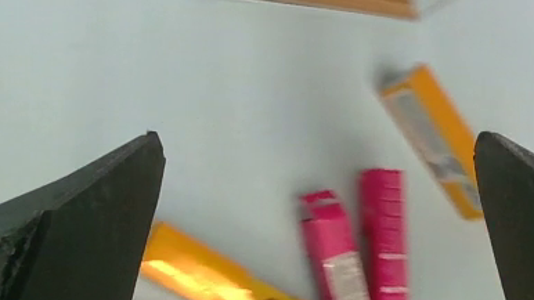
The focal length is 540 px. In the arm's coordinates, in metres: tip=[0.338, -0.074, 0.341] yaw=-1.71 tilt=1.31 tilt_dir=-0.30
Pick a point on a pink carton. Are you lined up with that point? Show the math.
Pink carton: pixel (332, 249)
Going straight down, the gripper lands at: (94, 244)
Offset right in the image ≈ 0.200 m
Offset up in the image ≈ 0.003 m
Image right, in the arm's axes = (cos(yaw), sin(yaw)) = (cos(-1.71), sin(-1.71)) = (-0.139, -0.990)
Image up, in the arm's axes = (-sin(yaw), cos(yaw)) = (0.990, -0.139)
Move = offset right × image right + offset up × image up = 0.200 × (-0.139, -0.990) + 0.003 × (0.990, -0.139) = (-0.025, -0.198) m
Target = tip + move = (0.338, -0.074) + (-0.025, -0.198) = (0.313, -0.272) m
Distance to move = √((-0.025)² + (-0.198)²) = 0.200 m
Lined up (within 0.02 m)? 0.200 ≥ 0.02, so no
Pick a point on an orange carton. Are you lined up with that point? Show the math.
Orange carton: pixel (418, 104)
Going straight down, the gripper lands at: (94, 244)
Offset right in the image ≈ 0.301 m
Offset up in the image ≈ 0.157 m
Image right, in the arm's axes = (cos(yaw), sin(yaw)) = (cos(-1.71), sin(-1.71)) = (-0.139, -0.990)
Image up, in the arm's axes = (-sin(yaw), cos(yaw)) = (0.990, -0.139)
Move = offset right × image right + offset up × image up = 0.301 × (-0.139, -0.990) + 0.157 × (0.990, -0.139) = (0.114, -0.320) m
Target = tip + move = (0.338, -0.074) + (0.114, -0.320) = (0.452, -0.394) m
Distance to move = √(0.114² + (-0.320)²) = 0.340 m
Lined up (within 0.02 m)? 0.340 ≥ 0.02, so no
